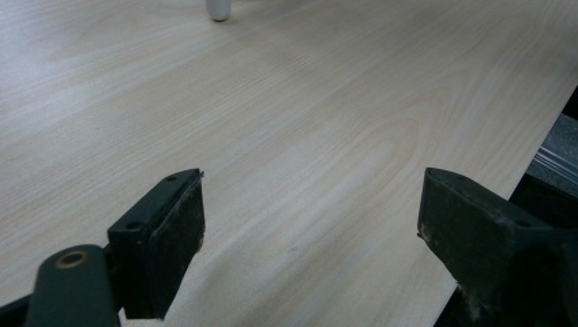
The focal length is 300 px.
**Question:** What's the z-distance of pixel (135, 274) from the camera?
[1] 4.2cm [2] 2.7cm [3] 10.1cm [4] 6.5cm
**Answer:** [4] 6.5cm

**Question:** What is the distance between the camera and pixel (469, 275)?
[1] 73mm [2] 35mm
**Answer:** [1] 73mm

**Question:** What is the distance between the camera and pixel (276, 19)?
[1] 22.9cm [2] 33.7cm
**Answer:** [1] 22.9cm

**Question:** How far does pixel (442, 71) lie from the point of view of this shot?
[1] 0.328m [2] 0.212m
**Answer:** [2] 0.212m

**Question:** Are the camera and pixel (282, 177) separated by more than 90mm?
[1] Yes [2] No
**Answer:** [1] Yes

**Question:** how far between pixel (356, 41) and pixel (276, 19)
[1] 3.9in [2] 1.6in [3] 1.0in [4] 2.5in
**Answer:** [4] 2.5in

